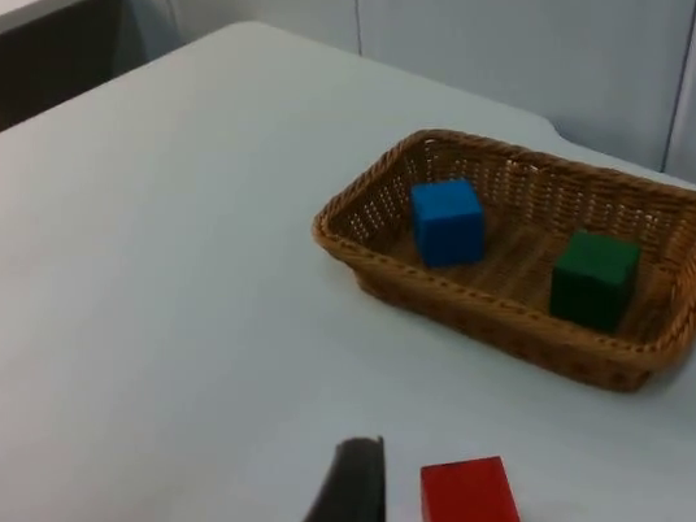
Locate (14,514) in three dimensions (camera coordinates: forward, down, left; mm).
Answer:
(515, 164, 214)

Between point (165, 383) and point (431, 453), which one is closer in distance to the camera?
point (431, 453)

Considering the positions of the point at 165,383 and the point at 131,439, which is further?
the point at 165,383

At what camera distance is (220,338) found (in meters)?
0.628

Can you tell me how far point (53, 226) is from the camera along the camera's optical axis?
76.3 centimetres

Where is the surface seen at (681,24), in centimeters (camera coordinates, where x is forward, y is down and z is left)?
(69.9, -20.8, -29.1)

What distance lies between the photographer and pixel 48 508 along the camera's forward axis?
0.516m

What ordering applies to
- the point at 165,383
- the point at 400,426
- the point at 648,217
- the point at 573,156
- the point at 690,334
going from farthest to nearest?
the point at 573,156 > the point at 648,217 > the point at 165,383 > the point at 400,426 > the point at 690,334

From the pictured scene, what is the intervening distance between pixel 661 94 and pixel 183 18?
754mm

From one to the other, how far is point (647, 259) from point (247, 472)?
360mm

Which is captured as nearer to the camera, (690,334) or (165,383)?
(690,334)

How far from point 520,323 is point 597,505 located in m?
0.124

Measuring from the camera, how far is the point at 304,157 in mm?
828

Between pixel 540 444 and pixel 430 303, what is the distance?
0.440 ft

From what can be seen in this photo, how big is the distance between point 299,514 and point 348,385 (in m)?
0.111

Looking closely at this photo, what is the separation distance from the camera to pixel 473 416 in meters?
0.549

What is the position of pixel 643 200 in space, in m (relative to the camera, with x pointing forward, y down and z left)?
(0.634, -0.048, -0.236)

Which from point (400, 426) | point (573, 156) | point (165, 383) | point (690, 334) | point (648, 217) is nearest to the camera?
point (690, 334)

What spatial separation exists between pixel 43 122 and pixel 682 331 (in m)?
0.731

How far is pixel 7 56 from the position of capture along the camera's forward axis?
4.787 ft

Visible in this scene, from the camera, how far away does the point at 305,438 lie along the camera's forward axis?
1.788ft

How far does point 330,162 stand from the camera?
81.6 cm

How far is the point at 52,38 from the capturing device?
4.745 ft
